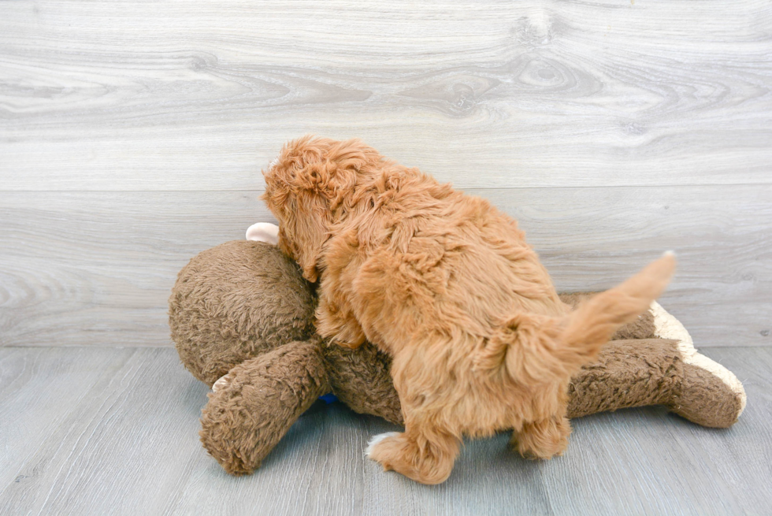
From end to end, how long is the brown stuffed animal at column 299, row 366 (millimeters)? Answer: around 573 millimeters
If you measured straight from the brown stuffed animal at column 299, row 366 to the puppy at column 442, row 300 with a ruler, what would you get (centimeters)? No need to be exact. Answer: around 17 centimeters
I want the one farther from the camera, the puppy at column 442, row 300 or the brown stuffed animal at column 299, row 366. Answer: the brown stuffed animal
